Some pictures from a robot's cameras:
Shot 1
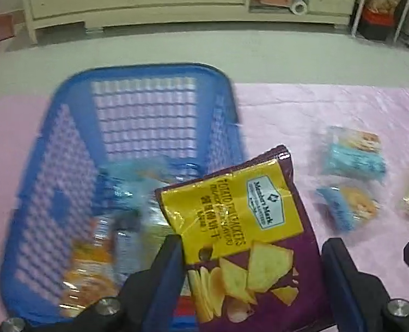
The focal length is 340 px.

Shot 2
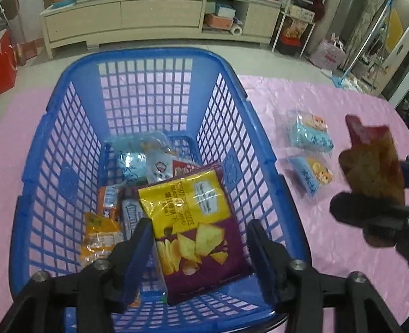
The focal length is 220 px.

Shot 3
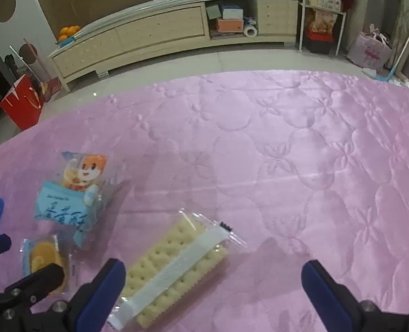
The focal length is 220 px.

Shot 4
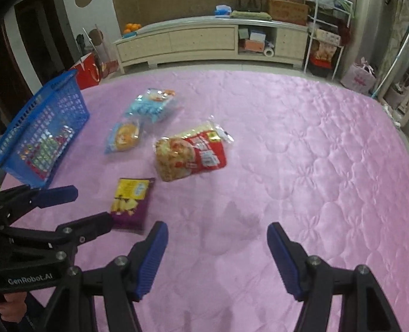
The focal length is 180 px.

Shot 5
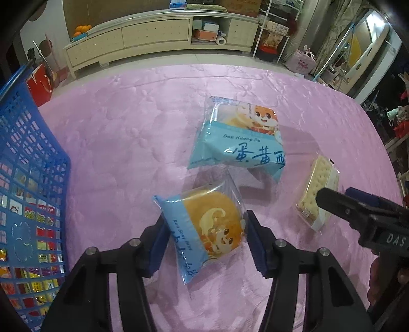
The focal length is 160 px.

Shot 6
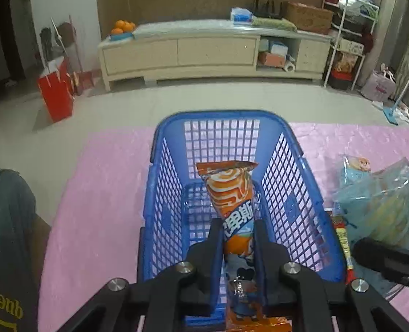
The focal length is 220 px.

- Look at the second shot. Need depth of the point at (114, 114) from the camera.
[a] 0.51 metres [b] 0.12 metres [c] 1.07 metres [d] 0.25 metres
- d
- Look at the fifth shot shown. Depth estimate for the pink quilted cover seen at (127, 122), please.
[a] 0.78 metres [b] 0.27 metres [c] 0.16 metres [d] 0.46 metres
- c
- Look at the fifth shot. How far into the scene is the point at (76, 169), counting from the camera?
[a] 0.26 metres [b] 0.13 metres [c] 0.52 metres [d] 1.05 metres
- b
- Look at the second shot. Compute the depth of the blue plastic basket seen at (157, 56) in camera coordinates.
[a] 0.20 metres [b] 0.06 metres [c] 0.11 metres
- a
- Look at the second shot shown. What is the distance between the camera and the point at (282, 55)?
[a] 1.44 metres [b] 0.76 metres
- a
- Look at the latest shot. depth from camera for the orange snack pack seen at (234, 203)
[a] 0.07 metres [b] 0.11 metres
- b
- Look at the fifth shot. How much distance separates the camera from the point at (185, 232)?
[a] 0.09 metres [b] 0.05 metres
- a
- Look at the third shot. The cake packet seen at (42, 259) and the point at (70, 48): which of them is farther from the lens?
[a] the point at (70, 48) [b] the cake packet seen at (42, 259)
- a
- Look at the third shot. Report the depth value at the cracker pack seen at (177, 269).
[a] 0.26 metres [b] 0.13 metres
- b
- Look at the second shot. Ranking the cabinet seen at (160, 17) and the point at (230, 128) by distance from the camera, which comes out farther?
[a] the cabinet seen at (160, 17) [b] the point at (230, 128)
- a
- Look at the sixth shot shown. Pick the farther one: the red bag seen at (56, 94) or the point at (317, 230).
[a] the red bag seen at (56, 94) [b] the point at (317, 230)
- a
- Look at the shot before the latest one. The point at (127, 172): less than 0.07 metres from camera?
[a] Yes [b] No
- b
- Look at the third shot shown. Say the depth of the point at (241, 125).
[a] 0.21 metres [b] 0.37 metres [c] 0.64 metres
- a
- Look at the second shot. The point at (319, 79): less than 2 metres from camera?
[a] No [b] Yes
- b
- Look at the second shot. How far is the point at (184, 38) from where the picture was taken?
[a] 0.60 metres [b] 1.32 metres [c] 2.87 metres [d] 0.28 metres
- b
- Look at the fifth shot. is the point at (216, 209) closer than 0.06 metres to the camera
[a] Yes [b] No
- b
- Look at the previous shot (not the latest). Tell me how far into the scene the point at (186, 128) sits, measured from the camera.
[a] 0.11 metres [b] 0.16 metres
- b
